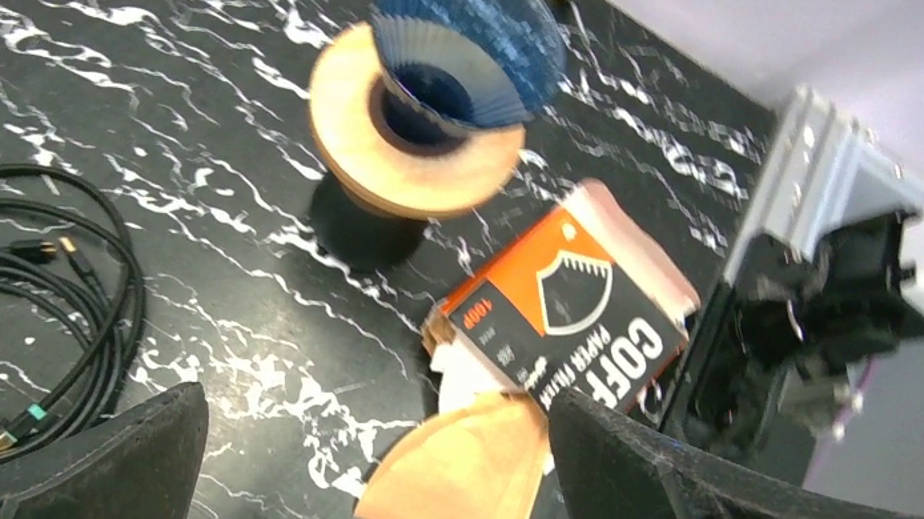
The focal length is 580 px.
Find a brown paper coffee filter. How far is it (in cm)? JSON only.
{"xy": [456, 479], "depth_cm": 37.9}
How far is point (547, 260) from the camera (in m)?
0.409
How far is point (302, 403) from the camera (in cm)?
40.0
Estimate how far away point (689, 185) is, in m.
0.530
